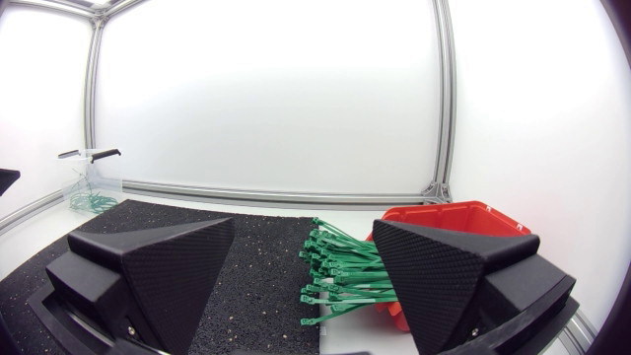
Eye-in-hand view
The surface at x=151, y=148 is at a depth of 647mm.
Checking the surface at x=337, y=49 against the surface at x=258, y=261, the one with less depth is the surface at x=258, y=261.
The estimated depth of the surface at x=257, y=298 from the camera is 265mm.
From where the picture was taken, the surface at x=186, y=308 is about 58mm away.
